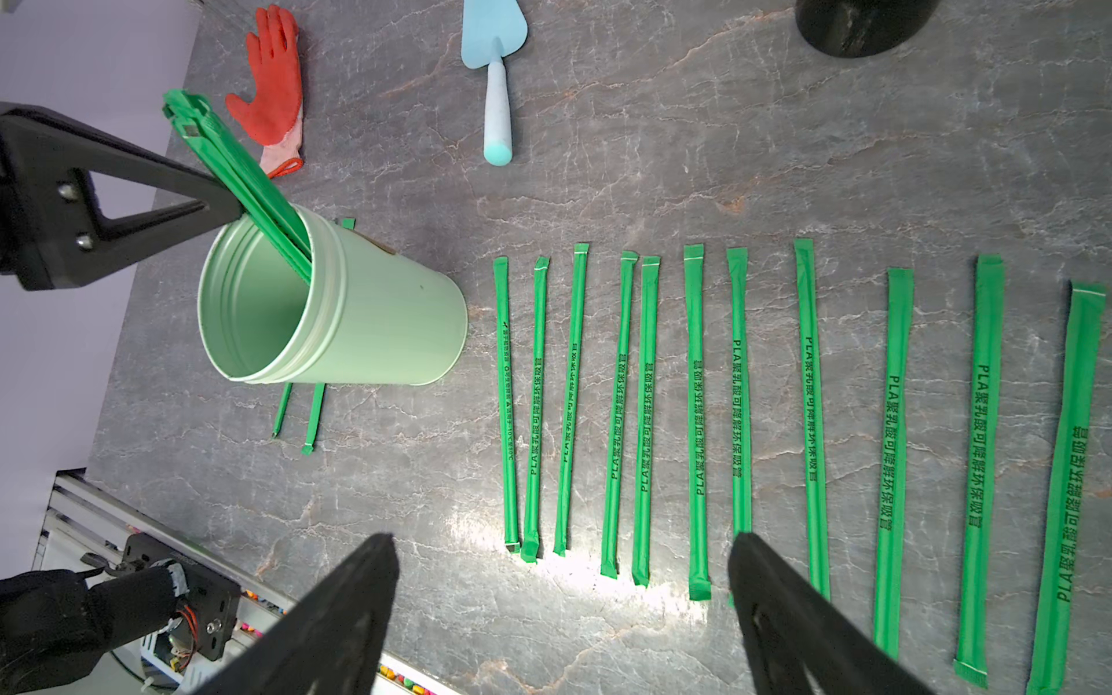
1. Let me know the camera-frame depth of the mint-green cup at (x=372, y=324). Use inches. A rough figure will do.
Estimated at 11 inches.
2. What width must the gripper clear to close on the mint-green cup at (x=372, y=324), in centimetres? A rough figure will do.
It's about 10 centimetres across.
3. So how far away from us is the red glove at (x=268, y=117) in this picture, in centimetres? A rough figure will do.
About 49 centimetres.
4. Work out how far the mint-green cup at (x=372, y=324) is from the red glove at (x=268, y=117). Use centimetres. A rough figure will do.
I get 41 centimetres.
